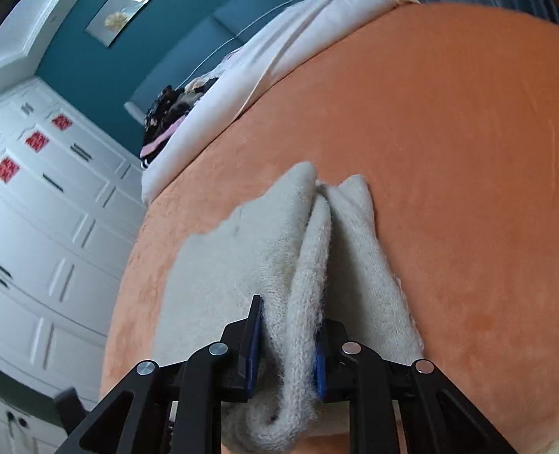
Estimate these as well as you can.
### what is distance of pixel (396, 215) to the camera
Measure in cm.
19.1 cm

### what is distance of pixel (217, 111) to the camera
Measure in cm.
83.5 cm

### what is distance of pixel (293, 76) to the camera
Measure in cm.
72.7 cm

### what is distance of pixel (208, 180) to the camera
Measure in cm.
61.3 cm

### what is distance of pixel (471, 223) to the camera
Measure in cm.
13.9 cm

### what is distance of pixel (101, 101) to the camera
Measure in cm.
145.0 cm

